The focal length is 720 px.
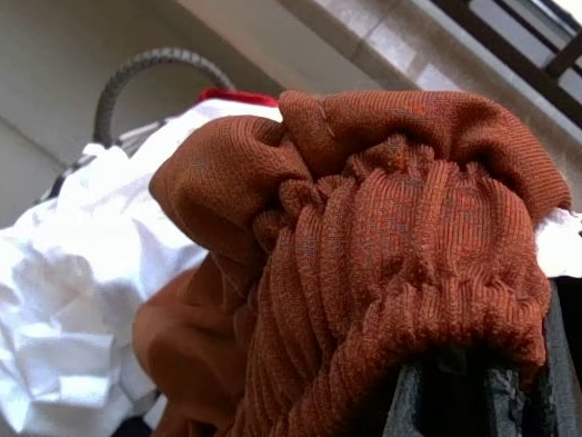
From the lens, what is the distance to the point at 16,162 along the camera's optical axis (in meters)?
0.972

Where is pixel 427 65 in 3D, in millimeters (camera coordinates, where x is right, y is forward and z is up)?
(153, 804, 171)

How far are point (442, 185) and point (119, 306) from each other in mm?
485

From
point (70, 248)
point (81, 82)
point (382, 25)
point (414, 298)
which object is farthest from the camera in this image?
point (81, 82)

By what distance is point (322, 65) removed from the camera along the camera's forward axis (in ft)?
2.900

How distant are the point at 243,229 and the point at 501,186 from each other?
0.042m

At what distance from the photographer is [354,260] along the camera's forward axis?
9.2 cm

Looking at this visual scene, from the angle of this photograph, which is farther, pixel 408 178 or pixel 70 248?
pixel 70 248

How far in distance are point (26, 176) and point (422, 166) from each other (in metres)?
0.930

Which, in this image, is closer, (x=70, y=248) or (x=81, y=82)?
(x=70, y=248)

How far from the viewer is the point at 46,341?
56.1 centimetres

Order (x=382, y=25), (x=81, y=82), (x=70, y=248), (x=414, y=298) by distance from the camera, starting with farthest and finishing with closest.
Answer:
(x=81, y=82)
(x=382, y=25)
(x=70, y=248)
(x=414, y=298)

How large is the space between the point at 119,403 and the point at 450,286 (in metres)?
0.527

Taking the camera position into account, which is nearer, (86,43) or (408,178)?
(408,178)

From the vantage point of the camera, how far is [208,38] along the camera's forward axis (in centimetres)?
102.4

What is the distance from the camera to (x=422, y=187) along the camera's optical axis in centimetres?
9.7

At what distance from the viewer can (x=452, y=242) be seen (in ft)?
0.285

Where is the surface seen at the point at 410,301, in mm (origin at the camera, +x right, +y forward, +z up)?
(14, 81, -9)

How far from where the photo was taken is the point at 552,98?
0.762m

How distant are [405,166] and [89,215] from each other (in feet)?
1.673

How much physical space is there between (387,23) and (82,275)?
1.444 feet

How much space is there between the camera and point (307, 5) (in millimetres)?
811

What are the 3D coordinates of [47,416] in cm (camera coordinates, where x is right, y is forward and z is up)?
(-16.7, 55.3, -14.0)
